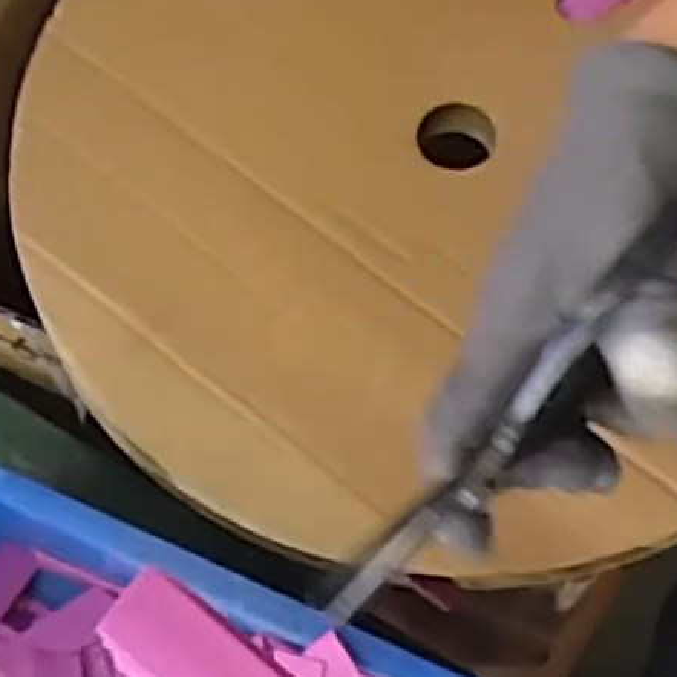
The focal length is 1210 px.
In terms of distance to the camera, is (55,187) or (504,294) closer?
(504,294)

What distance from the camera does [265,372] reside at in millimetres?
495

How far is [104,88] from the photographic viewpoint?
55.1 centimetres

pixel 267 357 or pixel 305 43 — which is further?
pixel 305 43

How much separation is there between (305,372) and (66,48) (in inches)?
7.59

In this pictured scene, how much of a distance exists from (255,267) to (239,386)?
55mm

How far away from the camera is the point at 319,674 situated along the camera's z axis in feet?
1.397

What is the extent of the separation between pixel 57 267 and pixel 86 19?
12.2cm

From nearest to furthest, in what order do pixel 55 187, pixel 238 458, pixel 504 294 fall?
pixel 504 294 < pixel 238 458 < pixel 55 187

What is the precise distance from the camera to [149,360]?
502 mm

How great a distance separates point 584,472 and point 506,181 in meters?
0.200

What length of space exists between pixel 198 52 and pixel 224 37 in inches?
0.61

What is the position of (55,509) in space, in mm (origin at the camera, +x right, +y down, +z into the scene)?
(-106, 64, 452)

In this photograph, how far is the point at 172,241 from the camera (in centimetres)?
51.7

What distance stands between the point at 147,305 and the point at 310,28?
166mm

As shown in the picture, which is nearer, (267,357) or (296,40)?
(267,357)

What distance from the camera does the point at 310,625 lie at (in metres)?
0.435

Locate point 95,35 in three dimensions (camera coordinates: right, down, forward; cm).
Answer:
(-11.0, -13.7, 55.8)

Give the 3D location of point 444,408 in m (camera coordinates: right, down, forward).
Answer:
(0.032, 0.021, 0.367)

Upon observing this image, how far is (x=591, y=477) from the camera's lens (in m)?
0.384

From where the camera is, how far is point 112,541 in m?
0.450

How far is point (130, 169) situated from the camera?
53.4 centimetres

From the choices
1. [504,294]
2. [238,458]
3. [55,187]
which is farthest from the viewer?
[55,187]
